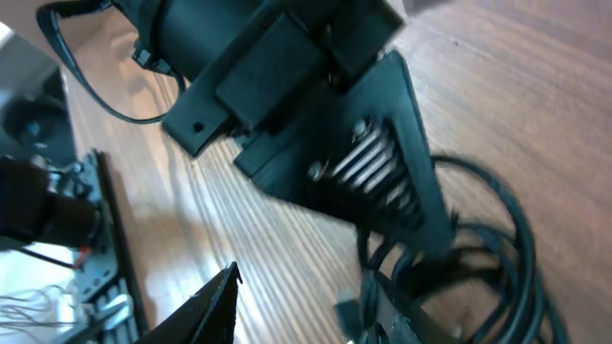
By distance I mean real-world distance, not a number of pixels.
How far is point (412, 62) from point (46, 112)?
2271 mm

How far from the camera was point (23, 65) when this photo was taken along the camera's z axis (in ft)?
5.729

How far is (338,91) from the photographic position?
3.91 inches

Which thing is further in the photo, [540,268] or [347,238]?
[347,238]

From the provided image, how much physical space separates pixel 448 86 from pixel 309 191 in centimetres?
25.8

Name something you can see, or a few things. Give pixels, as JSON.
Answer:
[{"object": "cables", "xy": [478, 268]}]

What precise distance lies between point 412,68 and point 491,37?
7.8 cm

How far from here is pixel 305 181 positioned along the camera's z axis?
0.357 feet

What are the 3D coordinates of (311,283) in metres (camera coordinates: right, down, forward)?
(0.008, 0.104, 0.289)

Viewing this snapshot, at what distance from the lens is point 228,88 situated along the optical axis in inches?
3.14

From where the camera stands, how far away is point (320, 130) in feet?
0.338

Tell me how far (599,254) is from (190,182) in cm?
40.3

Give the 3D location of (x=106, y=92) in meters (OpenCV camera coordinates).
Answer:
(-0.379, -0.153, 0.594)

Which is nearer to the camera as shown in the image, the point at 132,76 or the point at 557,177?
the point at 557,177

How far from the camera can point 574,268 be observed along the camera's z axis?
0.216m

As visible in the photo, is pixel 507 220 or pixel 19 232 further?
pixel 19 232

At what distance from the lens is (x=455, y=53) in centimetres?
31.6

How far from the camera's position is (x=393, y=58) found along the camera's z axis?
9.5 centimetres
